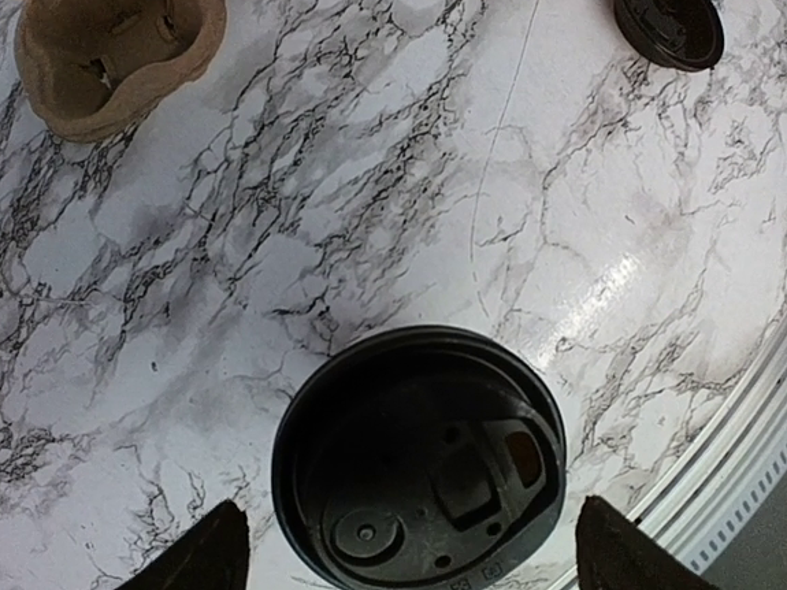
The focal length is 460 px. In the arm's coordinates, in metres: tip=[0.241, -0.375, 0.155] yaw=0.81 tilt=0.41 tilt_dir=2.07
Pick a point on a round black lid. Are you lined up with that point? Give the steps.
Round black lid: at (420, 445)
Going straight down, the gripper lands at: (401, 492)
Error right in the picture ≈ 0.005 m
Error up in the picture ≈ 0.013 m
Picture right, in the arm's axes = (cos(yaw), sin(yaw)) = (cos(0.81), sin(0.81)) = (0.689, 0.724)
Picture up, in the arm's axes = (-sin(yaw), cos(yaw)) = (-0.724, 0.689)
Move = error right × picture right + error up × picture up = 0.005 × (0.689, 0.724) + 0.013 × (-0.724, 0.689) = (-0.006, 0.013) m
New position = tip + move = (0.241, -0.375) + (-0.006, 0.013) = (0.235, -0.362) m
Distance to move = √((-0.006)² + 0.013²) = 0.014 m
Lined up (within 0.02 m)? 0.014 < 0.02, so yes
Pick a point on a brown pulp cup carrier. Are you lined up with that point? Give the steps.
Brown pulp cup carrier: at (119, 25)
Going straight down, the gripper lands at: (401, 492)
Error right in the picture ≈ -0.141 m
Error up in the picture ≈ 0.194 m
Picture right, in the arm's axes = (cos(yaw), sin(yaw)) = (cos(0.81), sin(0.81)) = (0.689, 0.724)
Picture up, in the arm's axes = (-sin(yaw), cos(yaw)) = (-0.724, 0.689)
Move = error right × picture right + error up × picture up = -0.141 × (0.689, 0.724) + 0.194 × (-0.724, 0.689) = (-0.238, 0.032) m
New position = tip + move = (0.241, -0.375) + (-0.238, 0.032) = (0.003, -0.343) m
Distance to move = √((-0.238)² + 0.032²) = 0.240 m
Lined up (within 0.02 m)? 0.240 ≥ 0.02, so no
